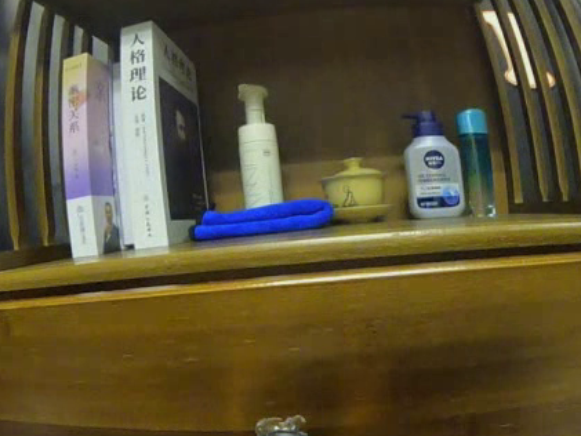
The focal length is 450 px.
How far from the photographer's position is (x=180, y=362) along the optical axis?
0.489ft

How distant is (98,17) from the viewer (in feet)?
1.751

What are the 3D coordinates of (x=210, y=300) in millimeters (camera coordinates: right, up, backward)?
(-27, -31, -148)

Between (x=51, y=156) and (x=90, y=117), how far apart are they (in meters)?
0.075

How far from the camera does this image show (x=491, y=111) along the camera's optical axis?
572 mm

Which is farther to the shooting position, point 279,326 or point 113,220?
point 113,220

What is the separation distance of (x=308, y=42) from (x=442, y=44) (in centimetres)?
18.8

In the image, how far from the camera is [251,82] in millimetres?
617

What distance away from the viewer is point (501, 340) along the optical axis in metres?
0.145

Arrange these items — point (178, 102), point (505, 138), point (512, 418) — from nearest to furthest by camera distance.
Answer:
point (512, 418)
point (178, 102)
point (505, 138)

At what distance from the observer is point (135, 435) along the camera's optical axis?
0.150 m

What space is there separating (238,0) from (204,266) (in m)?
0.498

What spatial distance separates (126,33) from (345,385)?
44.7cm

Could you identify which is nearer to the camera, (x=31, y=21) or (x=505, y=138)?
(x=31, y=21)

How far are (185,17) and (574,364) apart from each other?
25.99 inches

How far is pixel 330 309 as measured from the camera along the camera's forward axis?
14.8 centimetres

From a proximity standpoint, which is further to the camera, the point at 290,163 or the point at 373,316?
the point at 290,163

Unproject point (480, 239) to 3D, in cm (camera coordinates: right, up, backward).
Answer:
(10.6, -1.0, -23.8)

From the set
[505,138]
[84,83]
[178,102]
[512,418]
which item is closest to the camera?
[512,418]

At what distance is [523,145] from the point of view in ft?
1.679

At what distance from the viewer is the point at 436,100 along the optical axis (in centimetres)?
58.4

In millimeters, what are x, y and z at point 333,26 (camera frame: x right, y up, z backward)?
(60, 325, -607)

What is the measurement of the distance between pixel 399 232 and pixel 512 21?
16.47 inches
